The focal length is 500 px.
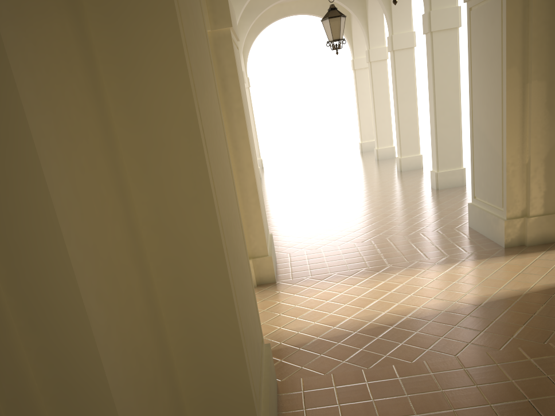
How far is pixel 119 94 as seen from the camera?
2.81 meters

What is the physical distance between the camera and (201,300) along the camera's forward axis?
3030 mm

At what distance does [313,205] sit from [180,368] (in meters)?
10.2

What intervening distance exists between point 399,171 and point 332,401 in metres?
13.1

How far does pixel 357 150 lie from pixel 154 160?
2292 cm

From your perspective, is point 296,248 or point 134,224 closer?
point 134,224

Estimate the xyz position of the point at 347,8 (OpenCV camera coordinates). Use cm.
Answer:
(253, -710, 1957)

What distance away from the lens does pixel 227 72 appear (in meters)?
7.17

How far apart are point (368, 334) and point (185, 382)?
2.80m

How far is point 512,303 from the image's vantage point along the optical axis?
221 inches

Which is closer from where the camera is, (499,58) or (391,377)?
(391,377)

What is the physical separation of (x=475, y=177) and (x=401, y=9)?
863 cm

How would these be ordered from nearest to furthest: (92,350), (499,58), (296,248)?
(92,350) < (499,58) < (296,248)

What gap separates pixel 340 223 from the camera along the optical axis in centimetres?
1079

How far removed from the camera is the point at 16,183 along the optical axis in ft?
6.21

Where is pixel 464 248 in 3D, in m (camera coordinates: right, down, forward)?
(2.92, 0.64, 7.84)

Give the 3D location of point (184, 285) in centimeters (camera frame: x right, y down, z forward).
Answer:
(-57, 46, 301)

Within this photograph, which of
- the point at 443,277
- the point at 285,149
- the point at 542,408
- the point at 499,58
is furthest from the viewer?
the point at 285,149

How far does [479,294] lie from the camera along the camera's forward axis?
19.7 ft

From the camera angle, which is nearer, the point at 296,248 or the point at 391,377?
the point at 391,377

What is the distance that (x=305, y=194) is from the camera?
15081 millimetres

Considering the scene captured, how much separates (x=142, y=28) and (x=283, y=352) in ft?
11.9

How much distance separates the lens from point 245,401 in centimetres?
316
